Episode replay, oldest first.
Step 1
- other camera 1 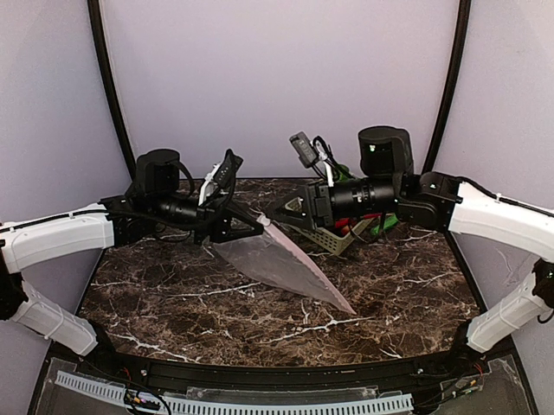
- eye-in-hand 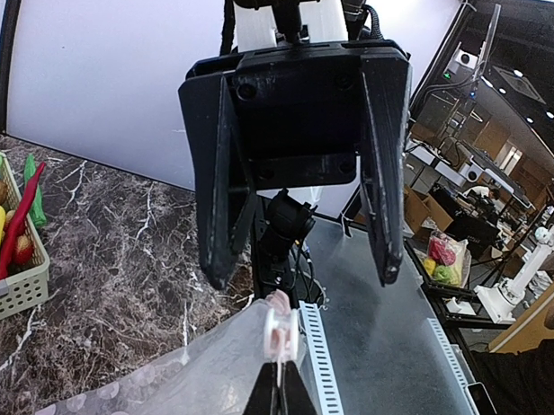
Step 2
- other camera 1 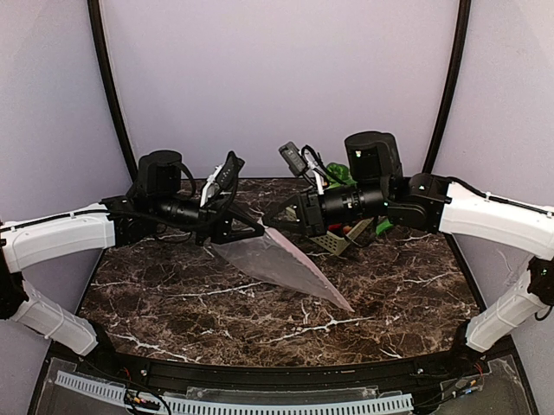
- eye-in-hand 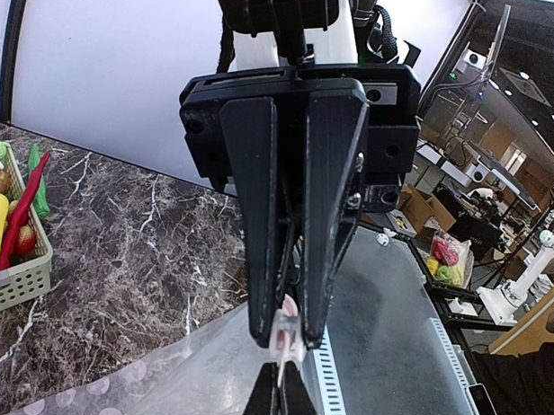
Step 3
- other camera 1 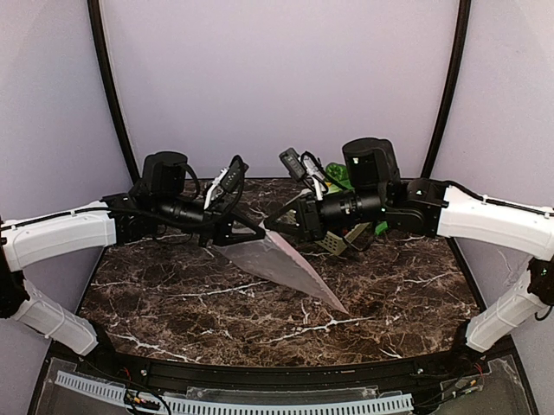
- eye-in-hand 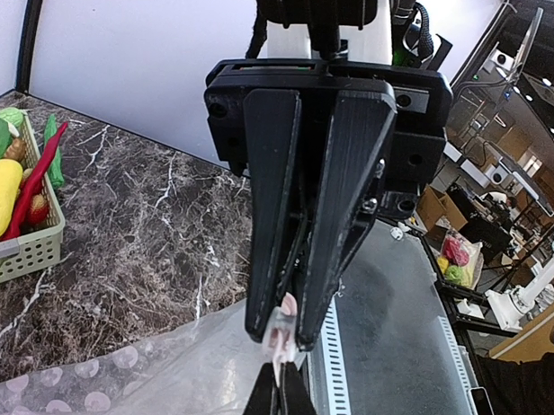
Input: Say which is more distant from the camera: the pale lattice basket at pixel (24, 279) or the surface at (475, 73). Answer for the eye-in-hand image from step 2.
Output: The surface at (475, 73)
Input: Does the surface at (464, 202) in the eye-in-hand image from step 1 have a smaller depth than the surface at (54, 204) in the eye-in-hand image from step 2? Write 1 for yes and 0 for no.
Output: 0
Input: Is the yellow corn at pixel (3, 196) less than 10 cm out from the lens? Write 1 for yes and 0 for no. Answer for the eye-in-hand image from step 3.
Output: 0
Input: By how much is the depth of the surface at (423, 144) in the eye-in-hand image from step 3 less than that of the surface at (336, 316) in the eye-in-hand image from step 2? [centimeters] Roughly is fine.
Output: 44 cm
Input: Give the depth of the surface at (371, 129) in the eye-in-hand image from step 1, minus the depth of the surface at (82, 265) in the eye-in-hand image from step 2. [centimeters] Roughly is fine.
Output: -30 cm
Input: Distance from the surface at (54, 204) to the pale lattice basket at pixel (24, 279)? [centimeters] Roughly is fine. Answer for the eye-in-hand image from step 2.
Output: Roughly 22 cm
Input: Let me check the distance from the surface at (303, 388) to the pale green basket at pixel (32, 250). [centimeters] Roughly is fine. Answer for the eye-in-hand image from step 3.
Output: Roughly 36 cm
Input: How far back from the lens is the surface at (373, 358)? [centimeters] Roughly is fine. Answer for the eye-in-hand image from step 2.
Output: Roughly 50 cm
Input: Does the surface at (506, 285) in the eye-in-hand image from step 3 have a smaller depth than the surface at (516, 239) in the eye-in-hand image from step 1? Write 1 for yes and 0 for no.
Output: 1
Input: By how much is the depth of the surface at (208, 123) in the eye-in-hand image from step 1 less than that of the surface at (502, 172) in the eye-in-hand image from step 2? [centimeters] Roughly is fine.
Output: 40 cm
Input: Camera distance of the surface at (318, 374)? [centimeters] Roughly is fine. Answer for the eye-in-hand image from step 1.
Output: Roughly 44 cm
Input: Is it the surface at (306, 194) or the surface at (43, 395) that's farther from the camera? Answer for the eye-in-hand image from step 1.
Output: The surface at (306, 194)
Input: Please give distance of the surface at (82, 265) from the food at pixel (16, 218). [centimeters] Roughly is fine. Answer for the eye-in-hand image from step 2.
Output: Roughly 13 cm
